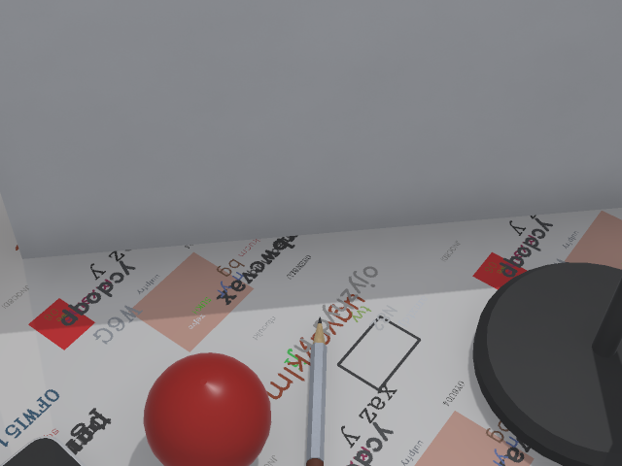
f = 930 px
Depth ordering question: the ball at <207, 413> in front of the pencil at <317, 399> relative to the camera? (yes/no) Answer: Yes.
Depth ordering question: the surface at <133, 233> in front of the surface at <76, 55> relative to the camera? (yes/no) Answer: No.
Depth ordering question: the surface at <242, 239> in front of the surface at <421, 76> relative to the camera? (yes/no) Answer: No.
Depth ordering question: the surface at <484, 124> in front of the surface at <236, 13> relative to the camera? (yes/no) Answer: No.
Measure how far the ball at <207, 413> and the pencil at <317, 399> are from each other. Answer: 2.9 in.
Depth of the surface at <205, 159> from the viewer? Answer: 18.6 in.
